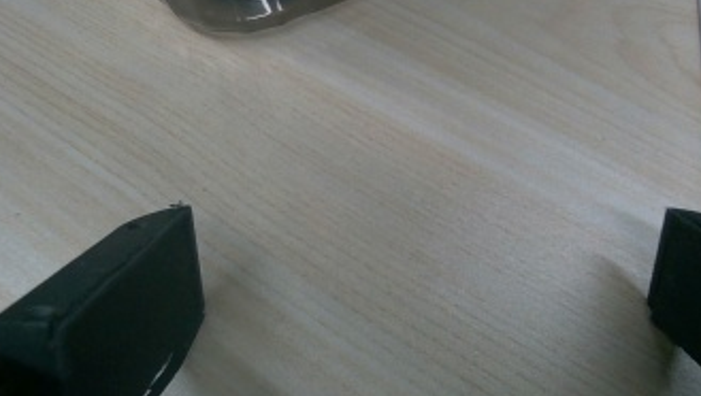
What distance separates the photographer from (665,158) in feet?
0.351

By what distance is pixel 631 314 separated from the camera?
3.61 inches

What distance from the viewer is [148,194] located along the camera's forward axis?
11.2 cm

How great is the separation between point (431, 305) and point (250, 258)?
0.040m

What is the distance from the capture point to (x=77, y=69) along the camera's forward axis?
0.130 meters

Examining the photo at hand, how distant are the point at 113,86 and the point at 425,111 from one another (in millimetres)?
83

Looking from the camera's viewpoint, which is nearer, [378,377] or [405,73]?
[378,377]

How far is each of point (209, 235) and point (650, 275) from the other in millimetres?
97

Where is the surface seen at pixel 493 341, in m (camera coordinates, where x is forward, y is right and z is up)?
(0.091, 0.029, -0.029)

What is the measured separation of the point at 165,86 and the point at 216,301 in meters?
0.062

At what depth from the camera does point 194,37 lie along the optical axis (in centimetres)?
13.3

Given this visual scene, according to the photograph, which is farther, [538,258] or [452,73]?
[452,73]

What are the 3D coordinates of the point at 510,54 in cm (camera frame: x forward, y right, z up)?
(12.4, 4.4, 4.0)

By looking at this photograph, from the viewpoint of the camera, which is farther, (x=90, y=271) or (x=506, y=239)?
(x=506, y=239)

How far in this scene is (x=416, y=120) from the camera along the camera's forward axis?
0.116 meters

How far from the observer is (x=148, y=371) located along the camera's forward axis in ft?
0.220

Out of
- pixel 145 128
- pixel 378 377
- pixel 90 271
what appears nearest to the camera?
pixel 90 271

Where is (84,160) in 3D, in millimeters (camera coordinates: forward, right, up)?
(117, -64, 9)

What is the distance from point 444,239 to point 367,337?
0.088 ft

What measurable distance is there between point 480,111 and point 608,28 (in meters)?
0.049

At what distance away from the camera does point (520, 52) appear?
12.4 centimetres

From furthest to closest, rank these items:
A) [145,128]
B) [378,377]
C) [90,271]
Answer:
[145,128] > [378,377] > [90,271]

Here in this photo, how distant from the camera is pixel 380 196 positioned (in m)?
0.107
